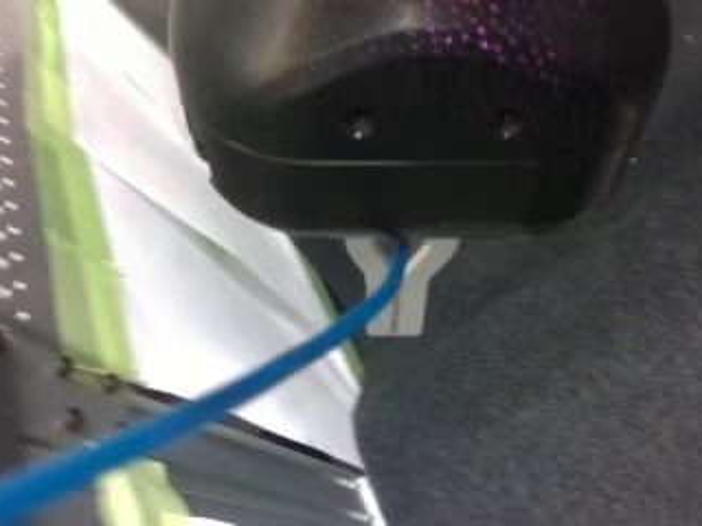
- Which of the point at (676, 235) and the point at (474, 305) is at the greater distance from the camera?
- the point at (474, 305)
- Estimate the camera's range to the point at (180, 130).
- 0.811 metres
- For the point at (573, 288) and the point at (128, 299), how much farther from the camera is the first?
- 0.174 metres
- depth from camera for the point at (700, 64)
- 0.642 metres
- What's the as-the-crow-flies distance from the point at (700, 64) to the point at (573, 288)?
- 0.254 metres
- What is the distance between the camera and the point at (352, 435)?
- 0.627 metres
